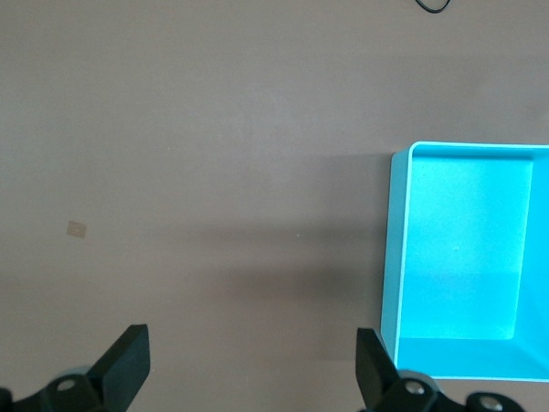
From the lens, the bin located at (391, 244) is about 52.9 centimetres away.
From the lens, the point at (261, 171) is about 55.1 centimetres away.
From the lens, the point at (322, 279) is about 56.7 centimetres away.
From the lens, the point at (496, 328) is about 56.8 centimetres away.
From the lens, the point at (314, 65) is about 53.3 centimetres away.
From the lens, the point at (115, 68) is about 53.9 centimetres away.
Measured from the camera, the point at (258, 352) is 58.1 centimetres away.
